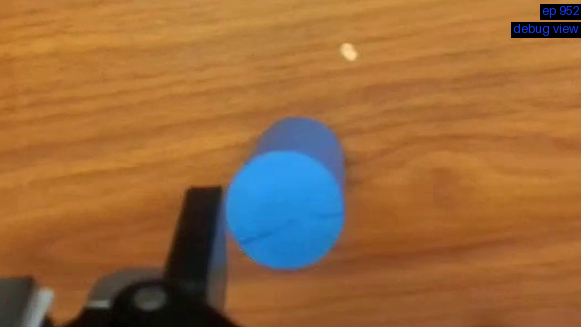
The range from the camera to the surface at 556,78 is 0.247 meters.
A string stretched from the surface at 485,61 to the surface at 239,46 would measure 0.077 meters.
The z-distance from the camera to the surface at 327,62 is 0.252 meters.
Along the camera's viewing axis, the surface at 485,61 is 0.248 meters out.
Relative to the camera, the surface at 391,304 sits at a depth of 0.269 meters.
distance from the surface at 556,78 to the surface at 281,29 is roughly 0.087 meters
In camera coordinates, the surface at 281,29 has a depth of 0.251 meters.
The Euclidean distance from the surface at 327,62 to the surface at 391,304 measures 0.083 meters.
